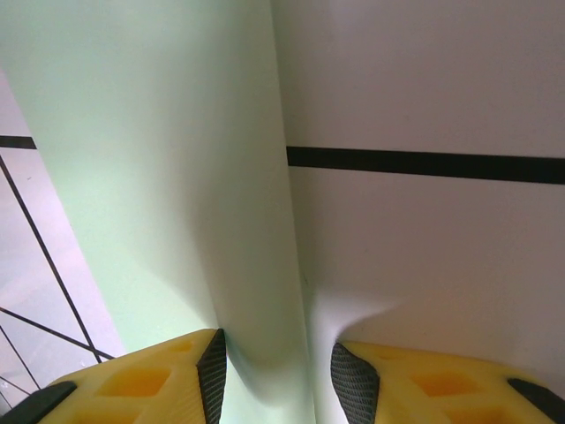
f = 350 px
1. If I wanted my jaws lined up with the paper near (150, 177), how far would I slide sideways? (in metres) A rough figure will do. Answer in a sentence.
For the fingers to line up with the paper near (150, 177), the hand should shift 0.03 metres left.
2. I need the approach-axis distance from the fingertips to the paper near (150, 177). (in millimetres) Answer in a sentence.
The gripper's remaining advance to be level with the paper near (150, 177) is 5 millimetres.
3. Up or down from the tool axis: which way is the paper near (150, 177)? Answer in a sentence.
For pointing at the paper near (150, 177), the required vertical shift in the gripper's frame is up.
